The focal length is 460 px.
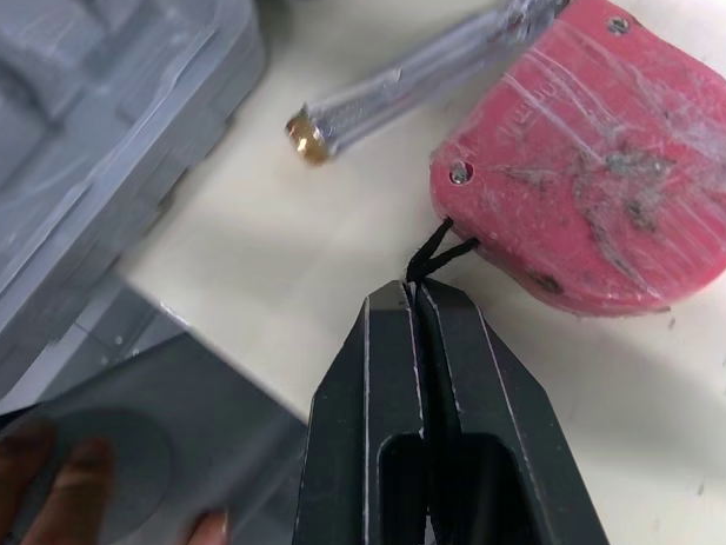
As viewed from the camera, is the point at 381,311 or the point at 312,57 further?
the point at 312,57

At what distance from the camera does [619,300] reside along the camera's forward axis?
0.266ft

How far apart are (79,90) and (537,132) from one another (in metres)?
0.110

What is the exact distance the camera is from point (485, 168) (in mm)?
86

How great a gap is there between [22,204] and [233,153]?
0.054 metres

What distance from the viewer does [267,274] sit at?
0.106 meters

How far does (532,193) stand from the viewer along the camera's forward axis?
0.083 metres

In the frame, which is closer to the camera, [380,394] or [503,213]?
[380,394]

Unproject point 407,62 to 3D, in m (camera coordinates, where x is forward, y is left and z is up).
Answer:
(0.106, -0.010, 0.049)

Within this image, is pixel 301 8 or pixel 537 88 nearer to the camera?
pixel 537 88

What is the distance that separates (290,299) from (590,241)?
0.063 meters

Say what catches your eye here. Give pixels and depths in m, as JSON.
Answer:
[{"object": "red tape measure", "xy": [588, 163], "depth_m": 0.083}]

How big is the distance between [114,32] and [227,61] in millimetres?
38

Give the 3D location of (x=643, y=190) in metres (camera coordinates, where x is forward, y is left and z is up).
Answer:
(0.081, -0.051, 0.015)

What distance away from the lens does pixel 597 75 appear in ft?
0.288

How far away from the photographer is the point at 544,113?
87 millimetres

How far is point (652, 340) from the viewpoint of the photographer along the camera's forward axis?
8.8cm

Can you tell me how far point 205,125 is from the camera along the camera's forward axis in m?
0.106
